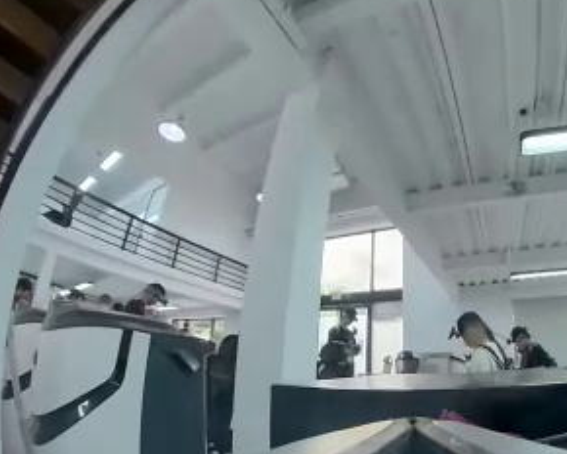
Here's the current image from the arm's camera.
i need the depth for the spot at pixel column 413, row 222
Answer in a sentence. In camera coordinates, the spot at pixel column 413, row 222 has a depth of 2.95 metres.
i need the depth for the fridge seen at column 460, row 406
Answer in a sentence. In camera coordinates, the fridge seen at column 460, row 406 has a depth of 0.16 metres.
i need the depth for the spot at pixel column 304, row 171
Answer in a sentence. In camera coordinates, the spot at pixel column 304, row 171 has a depth of 1.35 metres.
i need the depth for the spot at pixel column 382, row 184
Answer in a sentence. In camera coordinates, the spot at pixel column 382, row 184 has a depth of 2.31 metres.
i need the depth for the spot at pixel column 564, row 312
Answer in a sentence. In camera coordinates, the spot at pixel column 564, row 312 has a depth of 3.68 metres.
